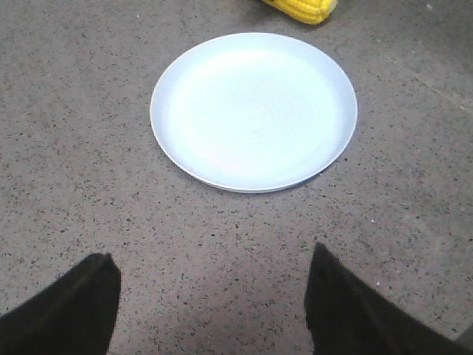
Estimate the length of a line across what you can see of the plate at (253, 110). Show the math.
Real span: about 18.1 cm
Edge pixels: (150, 112), (356, 112)
Apparent span = 356 - 150 = 206 px
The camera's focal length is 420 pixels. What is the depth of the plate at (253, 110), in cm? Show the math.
Distance from the camera = focal length * real span / apparent span = 420 * 18.1 / 206 = 36.9 cm
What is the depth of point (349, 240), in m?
0.326
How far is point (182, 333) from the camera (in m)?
0.299
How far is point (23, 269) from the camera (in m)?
0.332
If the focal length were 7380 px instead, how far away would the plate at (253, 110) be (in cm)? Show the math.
Distance from the camera = focal length * real span / apparent span = 7380 * 18.1 / 206 = 648.4 cm
